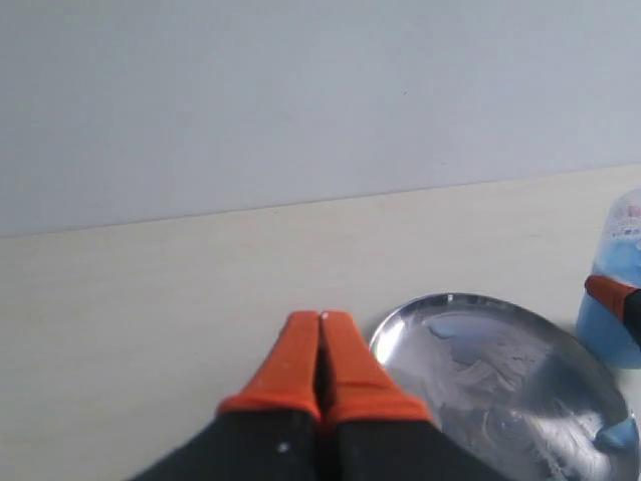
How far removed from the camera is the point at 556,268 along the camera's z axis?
2.158ft

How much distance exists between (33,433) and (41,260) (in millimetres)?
228

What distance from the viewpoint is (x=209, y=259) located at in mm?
619

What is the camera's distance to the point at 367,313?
569 millimetres

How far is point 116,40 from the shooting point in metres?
0.51

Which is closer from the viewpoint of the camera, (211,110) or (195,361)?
(195,361)

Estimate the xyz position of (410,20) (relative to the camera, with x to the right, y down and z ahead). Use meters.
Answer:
(0.110, -0.268, 0.595)

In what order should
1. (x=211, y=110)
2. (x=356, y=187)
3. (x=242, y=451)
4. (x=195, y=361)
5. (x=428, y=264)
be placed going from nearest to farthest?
(x=242, y=451) < (x=195, y=361) < (x=211, y=110) < (x=428, y=264) < (x=356, y=187)

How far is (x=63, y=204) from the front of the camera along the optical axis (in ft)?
1.99

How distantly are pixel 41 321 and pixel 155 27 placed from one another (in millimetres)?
329

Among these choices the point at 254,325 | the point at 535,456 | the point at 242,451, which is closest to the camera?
the point at 242,451

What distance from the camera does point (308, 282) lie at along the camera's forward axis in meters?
0.60

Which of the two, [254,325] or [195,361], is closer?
[195,361]

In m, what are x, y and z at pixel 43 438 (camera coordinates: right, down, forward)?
(-0.236, 0.168, 0.433)

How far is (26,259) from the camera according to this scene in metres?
0.59

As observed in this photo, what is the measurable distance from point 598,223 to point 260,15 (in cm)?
56.8

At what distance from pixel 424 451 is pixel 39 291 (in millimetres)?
588

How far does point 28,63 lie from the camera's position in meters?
0.50

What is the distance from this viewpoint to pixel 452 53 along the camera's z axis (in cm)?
64.4

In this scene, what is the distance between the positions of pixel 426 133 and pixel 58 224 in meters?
0.51

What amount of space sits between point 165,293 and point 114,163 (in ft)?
0.56

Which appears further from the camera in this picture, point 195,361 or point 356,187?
point 356,187

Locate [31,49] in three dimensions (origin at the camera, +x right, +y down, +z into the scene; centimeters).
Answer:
(-28.8, -19.0, 48.9)
